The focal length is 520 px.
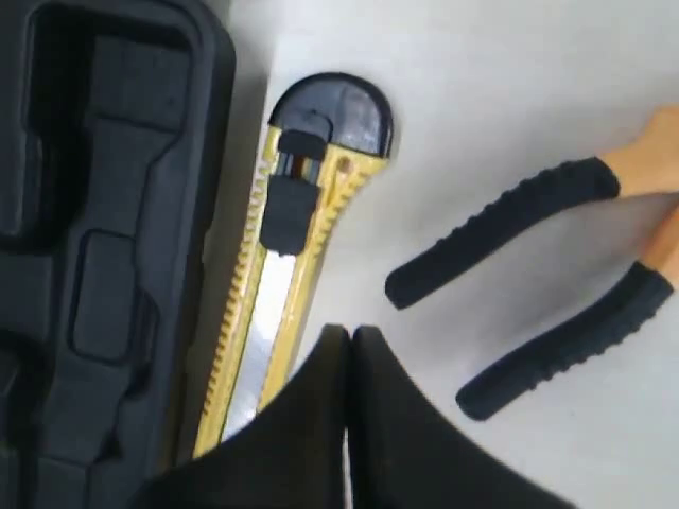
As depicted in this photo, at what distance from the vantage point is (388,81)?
0.158 meters

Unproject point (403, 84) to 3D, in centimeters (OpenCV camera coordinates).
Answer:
(2.0, -4.5, 15.8)

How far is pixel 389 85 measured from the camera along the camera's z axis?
0.519 feet

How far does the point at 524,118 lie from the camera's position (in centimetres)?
15.6

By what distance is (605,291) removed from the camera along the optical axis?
0.161 metres

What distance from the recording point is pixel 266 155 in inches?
6.17

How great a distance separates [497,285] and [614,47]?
0.251 feet

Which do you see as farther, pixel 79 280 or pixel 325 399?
pixel 79 280

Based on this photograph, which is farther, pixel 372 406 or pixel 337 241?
pixel 337 241

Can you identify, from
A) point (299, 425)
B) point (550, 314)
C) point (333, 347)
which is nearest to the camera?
point (299, 425)

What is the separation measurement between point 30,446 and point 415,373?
0.422 ft

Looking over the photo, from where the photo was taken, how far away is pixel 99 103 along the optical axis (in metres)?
0.155

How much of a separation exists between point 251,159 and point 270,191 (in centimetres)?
1.8

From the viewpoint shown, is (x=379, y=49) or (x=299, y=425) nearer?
(x=299, y=425)

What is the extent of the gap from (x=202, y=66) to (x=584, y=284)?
12.8 cm

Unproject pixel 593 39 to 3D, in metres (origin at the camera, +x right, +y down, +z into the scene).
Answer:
(0.072, -0.055, 0.150)

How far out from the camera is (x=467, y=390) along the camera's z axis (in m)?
0.157

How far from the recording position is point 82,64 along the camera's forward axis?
150mm

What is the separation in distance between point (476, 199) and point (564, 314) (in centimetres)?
4.5

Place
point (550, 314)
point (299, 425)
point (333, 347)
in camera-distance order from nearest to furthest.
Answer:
point (299, 425)
point (333, 347)
point (550, 314)

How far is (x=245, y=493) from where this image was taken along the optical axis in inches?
2.13

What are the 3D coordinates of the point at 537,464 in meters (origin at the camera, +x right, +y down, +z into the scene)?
(0.066, 0.076, 0.174)

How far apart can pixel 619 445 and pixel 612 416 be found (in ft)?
0.035
